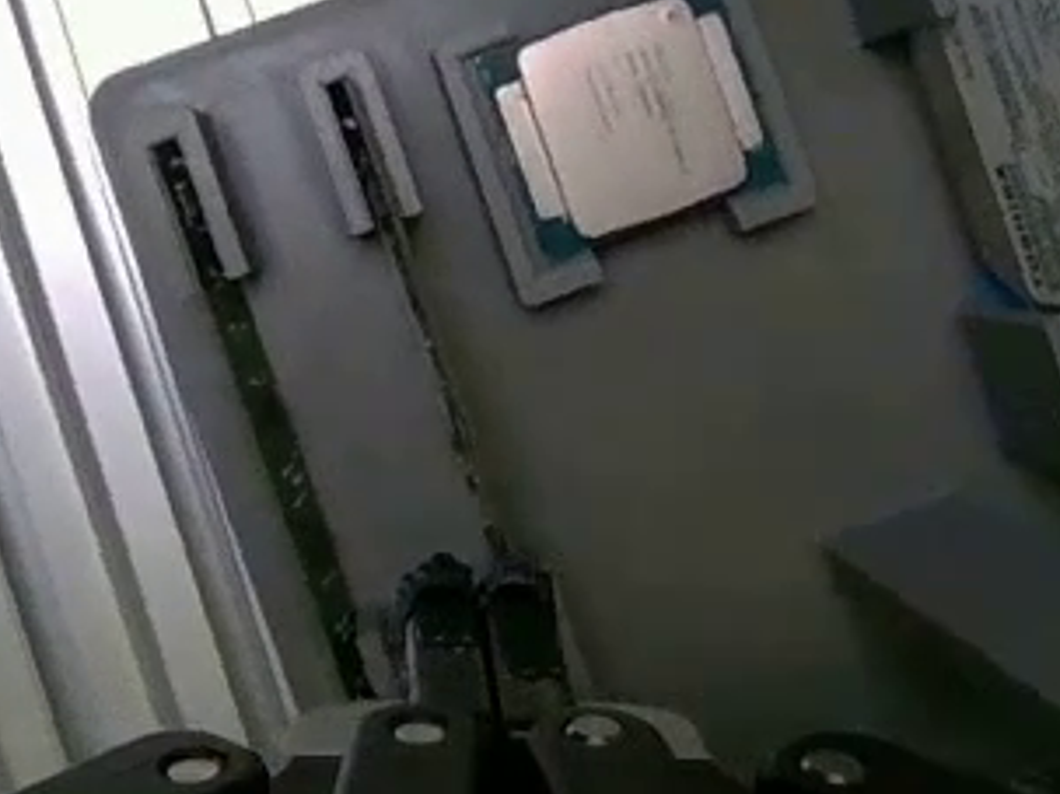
[request] Is it wrong to say the ram isn't to the left of the square processor chip near (631, 113)?
A) yes B) no
[reply] A) yes
[request] To start with the rightmost of the two items in the image, which should the arm pick up, the square processor chip near (631, 113) or the ram?
A) the square processor chip B) the ram
[reply] A) the square processor chip
[request] Splitting the image down the middle, would the right piece hold less or more of the grey holder near (718, 431) than the left piece?
A) more B) less
[reply] A) more
